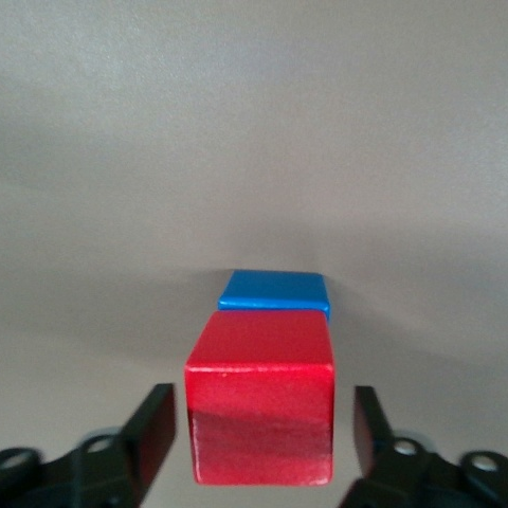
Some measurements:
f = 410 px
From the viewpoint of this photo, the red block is 0.137 meters away.
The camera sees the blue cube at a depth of 0.196 meters.
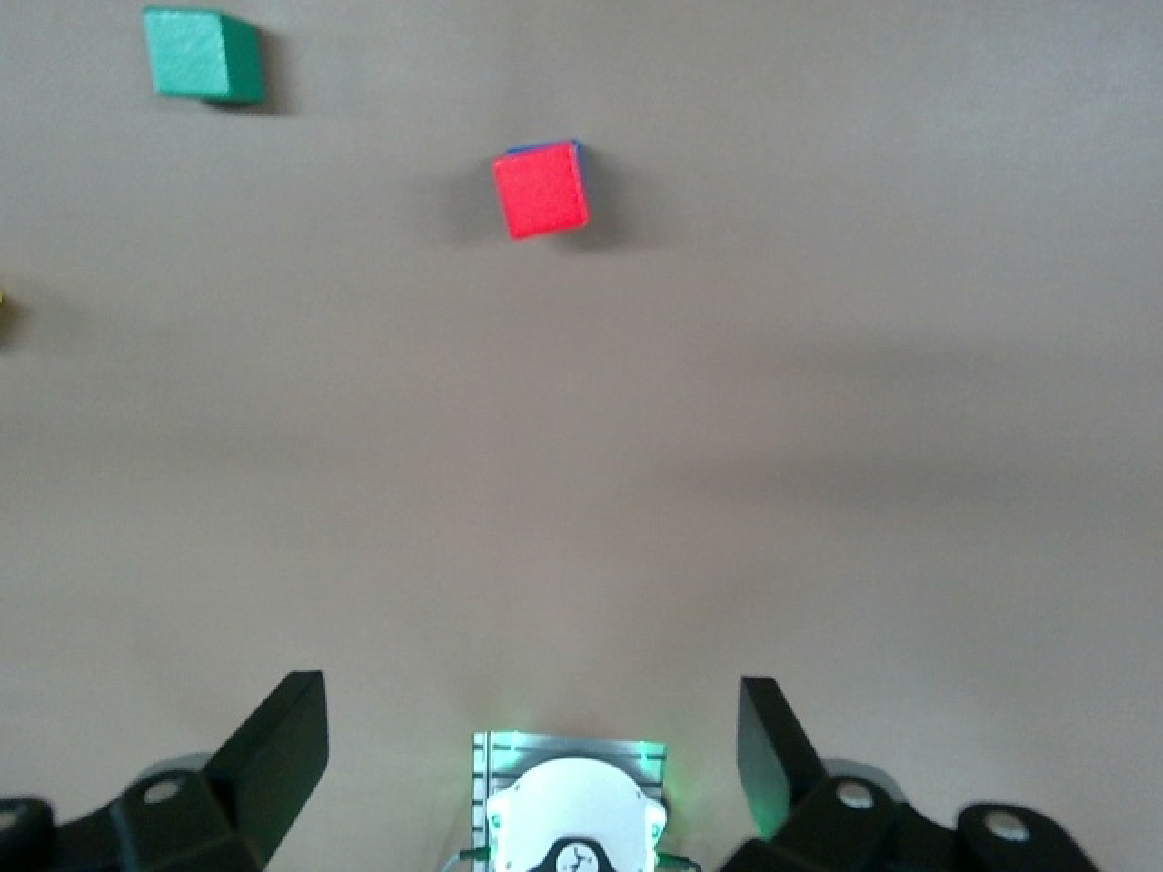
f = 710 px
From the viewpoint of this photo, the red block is 0.446 meters away.
